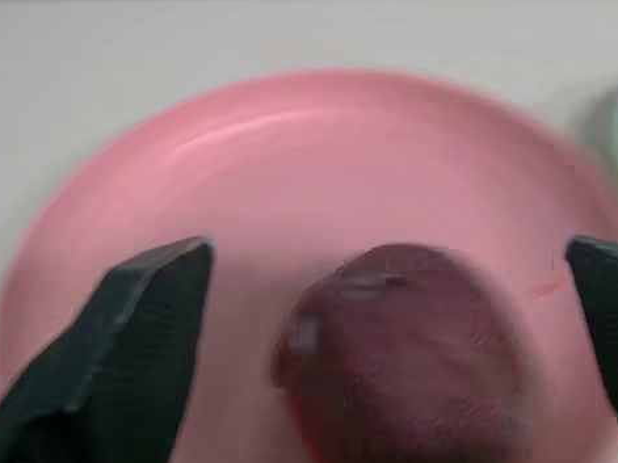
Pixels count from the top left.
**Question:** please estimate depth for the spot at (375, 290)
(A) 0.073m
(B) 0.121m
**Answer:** B

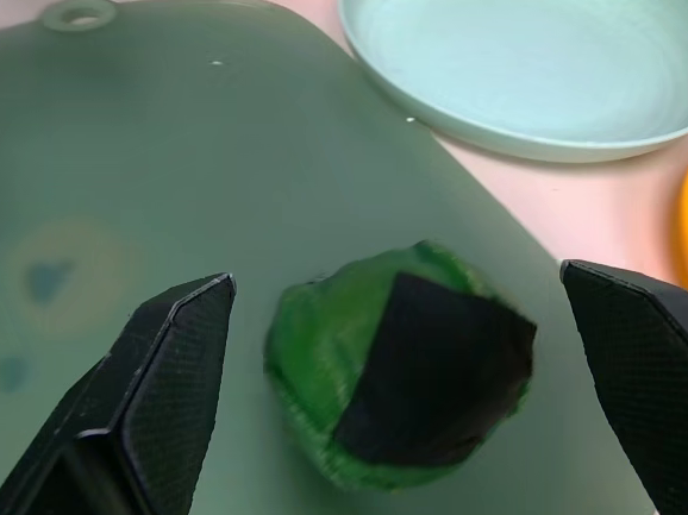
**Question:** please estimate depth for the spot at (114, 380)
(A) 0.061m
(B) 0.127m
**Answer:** A

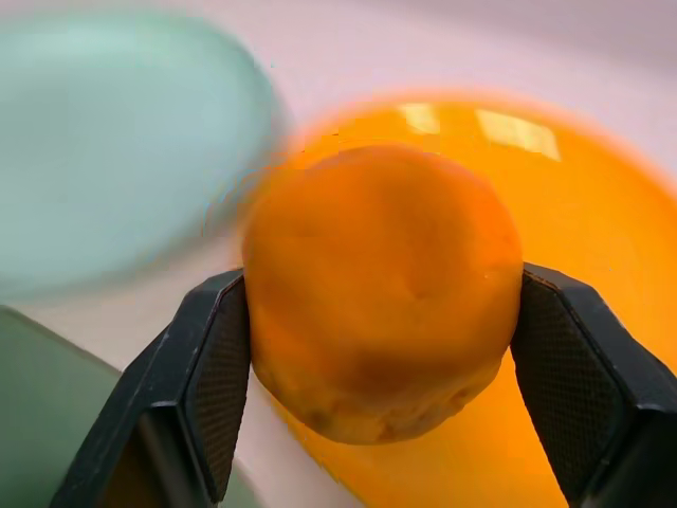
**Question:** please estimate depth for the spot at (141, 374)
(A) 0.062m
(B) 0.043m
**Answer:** A

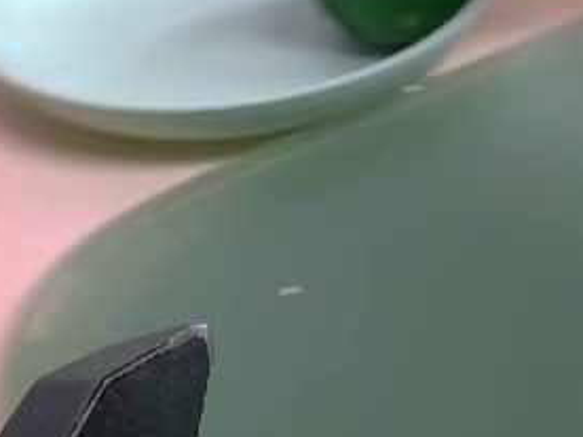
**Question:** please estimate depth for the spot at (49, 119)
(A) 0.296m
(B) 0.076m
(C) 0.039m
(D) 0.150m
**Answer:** A

